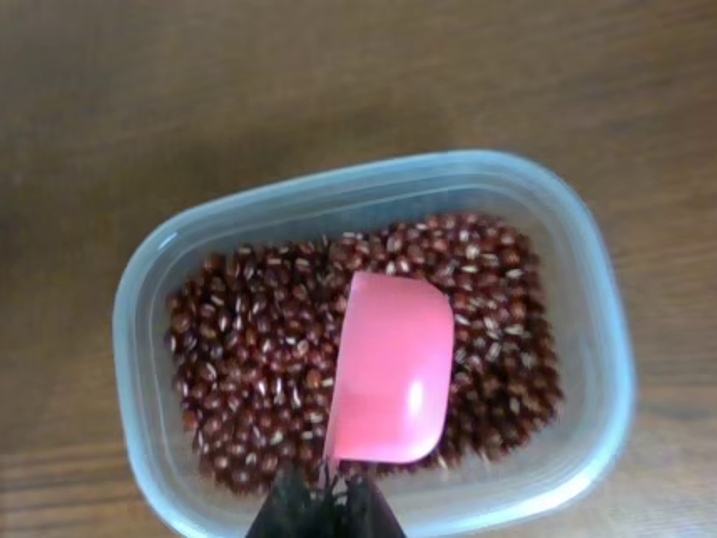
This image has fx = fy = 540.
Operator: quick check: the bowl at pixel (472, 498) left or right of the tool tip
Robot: right
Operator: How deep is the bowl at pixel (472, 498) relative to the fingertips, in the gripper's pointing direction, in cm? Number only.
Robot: 5.8
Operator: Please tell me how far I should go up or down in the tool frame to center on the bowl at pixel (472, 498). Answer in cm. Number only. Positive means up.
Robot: -5.7
